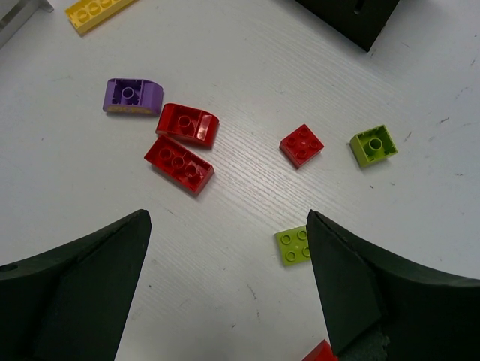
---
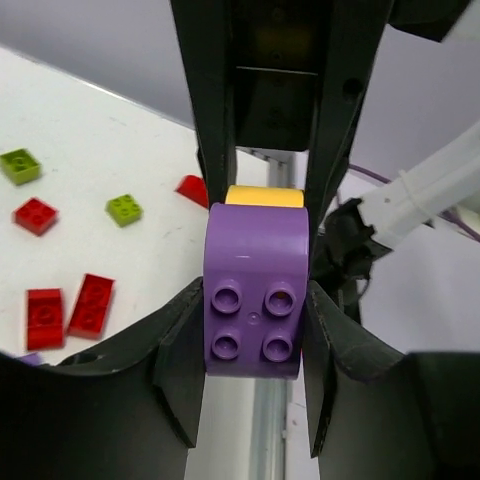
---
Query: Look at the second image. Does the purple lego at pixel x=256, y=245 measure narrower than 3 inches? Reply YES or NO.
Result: YES
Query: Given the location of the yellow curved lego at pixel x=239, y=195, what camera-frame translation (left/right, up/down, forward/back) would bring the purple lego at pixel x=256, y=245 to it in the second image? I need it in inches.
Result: left 0.3, up 0.8, forward 1.5
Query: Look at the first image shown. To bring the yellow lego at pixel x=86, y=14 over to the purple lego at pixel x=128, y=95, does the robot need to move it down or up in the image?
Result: down
